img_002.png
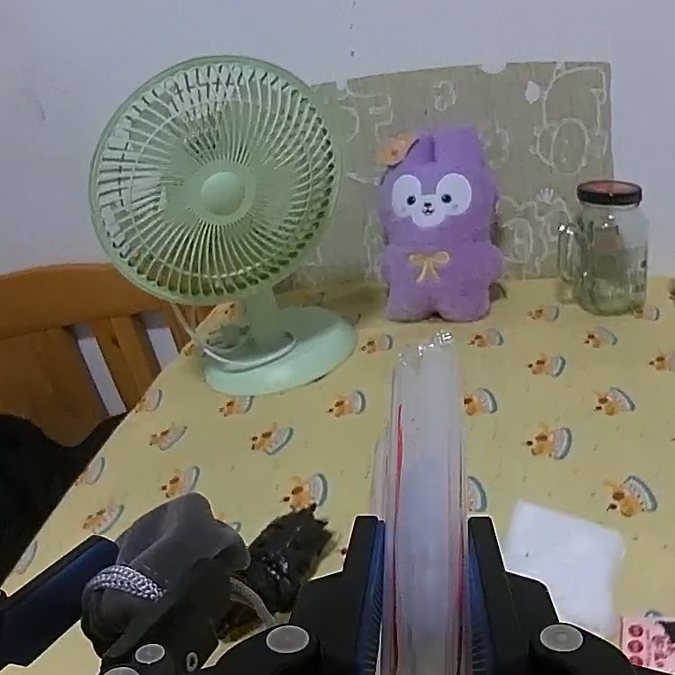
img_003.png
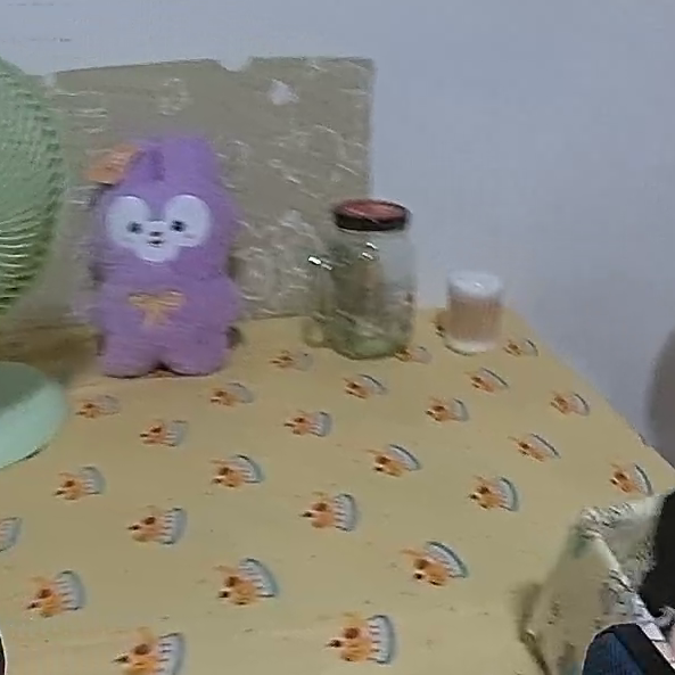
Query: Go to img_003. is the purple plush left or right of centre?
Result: left
